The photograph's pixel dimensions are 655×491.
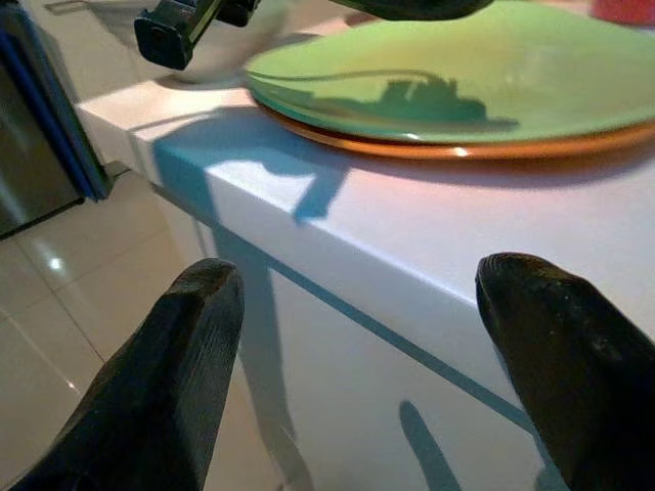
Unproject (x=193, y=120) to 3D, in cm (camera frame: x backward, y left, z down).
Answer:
(-27.1, 8.3, -7.8)

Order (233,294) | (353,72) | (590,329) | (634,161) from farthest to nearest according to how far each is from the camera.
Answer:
(353,72) > (634,161) > (233,294) > (590,329)

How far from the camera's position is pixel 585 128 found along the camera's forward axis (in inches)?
5.98

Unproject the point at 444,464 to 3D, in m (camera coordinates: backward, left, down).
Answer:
(-0.216, -0.066, 0.120)

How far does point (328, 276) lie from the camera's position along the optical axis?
0.588 feet

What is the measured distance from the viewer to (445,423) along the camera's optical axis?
0.193 m

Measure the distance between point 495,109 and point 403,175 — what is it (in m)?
0.068

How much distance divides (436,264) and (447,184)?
0.157ft

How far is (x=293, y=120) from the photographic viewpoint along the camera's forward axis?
0.696 feet

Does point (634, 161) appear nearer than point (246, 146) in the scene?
Yes

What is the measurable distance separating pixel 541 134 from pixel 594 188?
2.8 centimetres

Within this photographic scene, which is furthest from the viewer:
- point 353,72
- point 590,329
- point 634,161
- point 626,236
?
point 353,72

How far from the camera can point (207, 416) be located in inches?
2.92

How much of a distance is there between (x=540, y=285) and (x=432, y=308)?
62 mm

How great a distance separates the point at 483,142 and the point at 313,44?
7.15 inches

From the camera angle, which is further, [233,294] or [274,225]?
[274,225]

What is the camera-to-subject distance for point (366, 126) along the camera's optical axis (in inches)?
7.20

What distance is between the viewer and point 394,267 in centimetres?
14.2

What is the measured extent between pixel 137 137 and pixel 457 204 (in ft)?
0.684

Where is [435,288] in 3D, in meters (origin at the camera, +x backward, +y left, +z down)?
(-0.132, -0.037, 0.016)

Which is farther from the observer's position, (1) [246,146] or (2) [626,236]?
(1) [246,146]

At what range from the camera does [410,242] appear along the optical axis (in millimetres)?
145

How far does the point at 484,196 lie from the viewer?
0.520 feet
